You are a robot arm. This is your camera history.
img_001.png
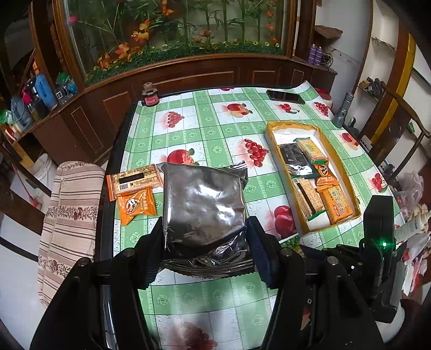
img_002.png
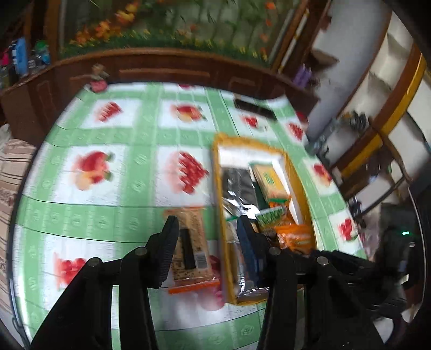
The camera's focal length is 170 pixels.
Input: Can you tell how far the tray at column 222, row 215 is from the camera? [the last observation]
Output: 220 millimeters
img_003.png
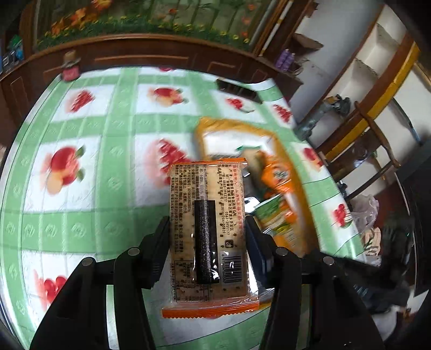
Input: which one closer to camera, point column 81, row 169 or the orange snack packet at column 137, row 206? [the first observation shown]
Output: the orange snack packet at column 137, row 206
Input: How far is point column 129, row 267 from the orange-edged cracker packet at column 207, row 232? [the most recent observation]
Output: 56 millimeters
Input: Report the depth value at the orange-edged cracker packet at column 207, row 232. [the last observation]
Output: 104 millimeters
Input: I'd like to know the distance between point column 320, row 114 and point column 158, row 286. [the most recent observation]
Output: 541 millimeters
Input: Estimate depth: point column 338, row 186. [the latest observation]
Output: 993 millimeters
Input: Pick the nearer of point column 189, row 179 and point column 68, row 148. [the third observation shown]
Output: point column 189, row 179
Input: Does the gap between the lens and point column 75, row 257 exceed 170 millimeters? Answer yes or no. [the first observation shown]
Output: yes
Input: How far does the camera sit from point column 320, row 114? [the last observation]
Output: 374 millimeters
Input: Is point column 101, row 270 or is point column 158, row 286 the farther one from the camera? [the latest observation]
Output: point column 158, row 286
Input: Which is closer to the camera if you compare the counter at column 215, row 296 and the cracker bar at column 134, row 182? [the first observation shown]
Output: the counter
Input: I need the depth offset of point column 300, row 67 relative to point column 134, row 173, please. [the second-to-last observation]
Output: 809 millimeters
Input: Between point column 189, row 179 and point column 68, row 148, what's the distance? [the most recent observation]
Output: 242 millimeters
